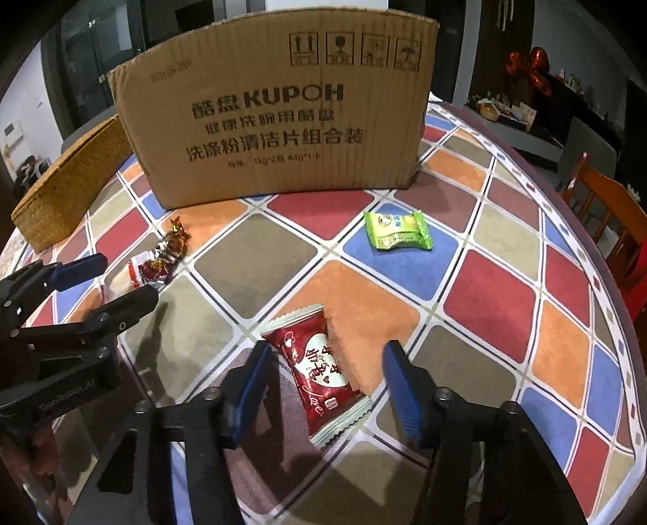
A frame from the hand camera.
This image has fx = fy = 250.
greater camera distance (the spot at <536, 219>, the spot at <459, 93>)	the spot at <459, 93>
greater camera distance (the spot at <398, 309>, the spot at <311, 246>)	the spot at <311, 246>
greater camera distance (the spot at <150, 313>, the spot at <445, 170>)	the spot at <445, 170>
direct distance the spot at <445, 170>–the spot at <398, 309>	18.3 centimetres
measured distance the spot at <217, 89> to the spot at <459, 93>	271.3 centimetres
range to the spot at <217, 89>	11.4 centimetres
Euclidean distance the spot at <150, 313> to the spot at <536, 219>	35.8 centimetres
